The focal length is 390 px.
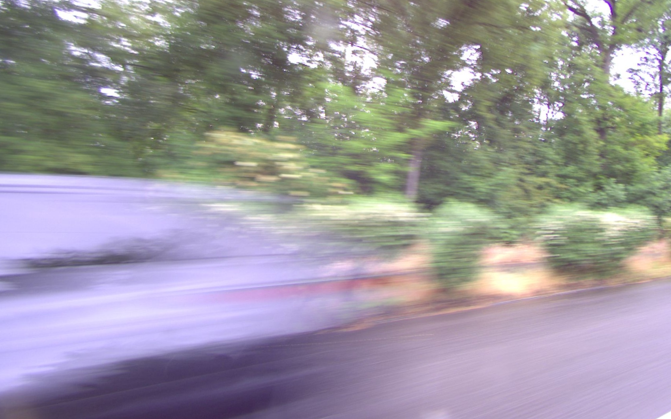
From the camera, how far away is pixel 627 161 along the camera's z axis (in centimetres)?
2125

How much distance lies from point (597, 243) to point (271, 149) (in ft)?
25.7

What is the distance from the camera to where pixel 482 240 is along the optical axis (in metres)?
6.27

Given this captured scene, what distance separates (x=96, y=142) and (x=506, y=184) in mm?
15686

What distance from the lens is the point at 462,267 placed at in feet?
20.4

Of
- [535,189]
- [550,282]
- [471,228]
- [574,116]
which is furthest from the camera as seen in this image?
[574,116]

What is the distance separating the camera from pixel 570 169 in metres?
20.6

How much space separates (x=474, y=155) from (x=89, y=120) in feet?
44.8

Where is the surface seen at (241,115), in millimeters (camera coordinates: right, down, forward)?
(-3401, -3283, 14294)

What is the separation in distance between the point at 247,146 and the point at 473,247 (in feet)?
20.7

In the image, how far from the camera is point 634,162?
21.1 meters

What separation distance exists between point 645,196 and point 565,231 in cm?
1795

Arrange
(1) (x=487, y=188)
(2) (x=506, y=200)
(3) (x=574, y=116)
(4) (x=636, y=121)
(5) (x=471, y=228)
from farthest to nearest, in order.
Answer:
(4) (x=636, y=121), (3) (x=574, y=116), (2) (x=506, y=200), (1) (x=487, y=188), (5) (x=471, y=228)

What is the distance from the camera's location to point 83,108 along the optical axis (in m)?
11.5

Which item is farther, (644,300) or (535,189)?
(535,189)

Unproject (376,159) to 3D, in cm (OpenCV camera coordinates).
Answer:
(144, -169, 1346)

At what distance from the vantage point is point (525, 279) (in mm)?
7385

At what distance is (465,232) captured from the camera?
6.04 metres

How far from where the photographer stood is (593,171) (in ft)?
74.5

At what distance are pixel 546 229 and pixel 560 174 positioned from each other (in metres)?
16.0

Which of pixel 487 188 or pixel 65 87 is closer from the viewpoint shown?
pixel 65 87

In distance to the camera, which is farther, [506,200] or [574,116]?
[574,116]

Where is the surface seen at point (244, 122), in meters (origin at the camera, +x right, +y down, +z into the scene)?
(-3.46, -3.20, 15.06)
